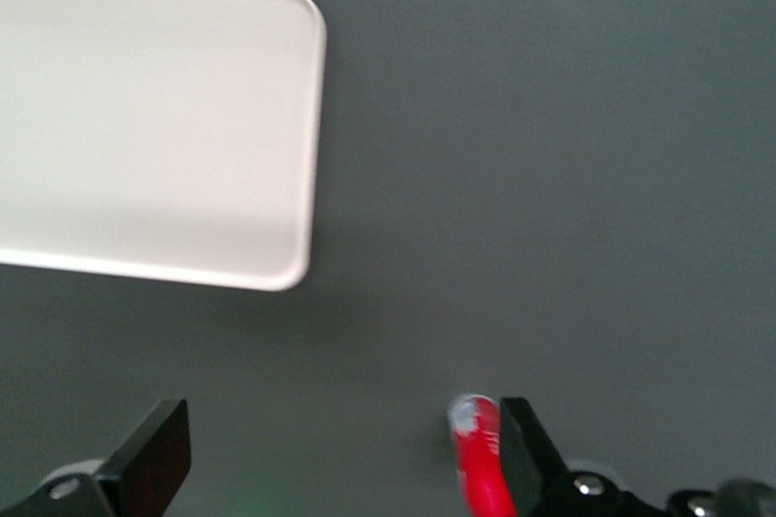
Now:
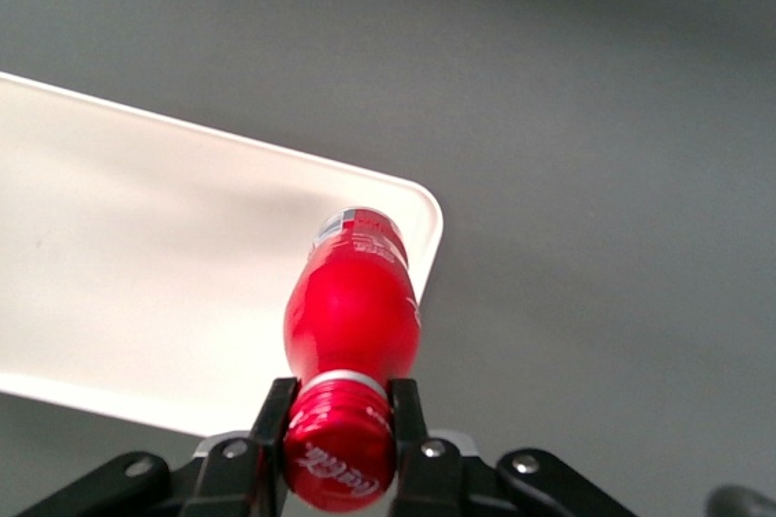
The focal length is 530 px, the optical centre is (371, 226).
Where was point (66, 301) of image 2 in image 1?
[3, 163]
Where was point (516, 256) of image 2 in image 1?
[405, 49]
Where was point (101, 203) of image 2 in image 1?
[15, 59]
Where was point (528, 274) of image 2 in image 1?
[421, 65]
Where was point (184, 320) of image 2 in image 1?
[111, 164]
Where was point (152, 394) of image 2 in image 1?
[98, 244]
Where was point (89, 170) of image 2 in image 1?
out of view
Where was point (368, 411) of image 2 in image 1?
moved
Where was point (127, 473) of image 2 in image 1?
on the gripper
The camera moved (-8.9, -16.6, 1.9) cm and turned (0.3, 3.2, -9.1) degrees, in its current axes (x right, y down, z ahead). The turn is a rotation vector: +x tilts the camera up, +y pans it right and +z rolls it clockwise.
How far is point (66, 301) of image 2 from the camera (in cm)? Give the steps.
Match in image 1: (3, 163)
Lens distortion: small
Corrected for the turn = (3, 163) rotated by (-0.3, -3.2, 9.1) degrees = (-27, 101)
Shift in y = 101 - 301 = -200 px
Pixels from centre = 101 - 226 = -125 px
Depth = (focal length * move down - pixels from centre * move ahead) / shift = (530 * (-16.6) - (-125) * 1.9) / (-200) = (-8798 - (-237.5)) / (-200) = -8560.5 / (-200) = 42.8 cm
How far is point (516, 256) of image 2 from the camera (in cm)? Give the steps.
Match in image 1: (405, 49)
Lens distortion: small
Corrected for the turn = (405, 49) rotated by (-0.3, -3.2, 9.1) degrees = (403, 58)
Shift in y = 58 - 256 = -198 px
Pixels from centre = 58 - 226 = -168 px
Depth = (focal length * move down - pixels from centre * move ahead) / shift = (530 * (-16.6) - (-168) * 1.9) / (-198) = (-8798 - (-319.2)) / (-198) = -8478.8 / (-198) = 42.8 cm
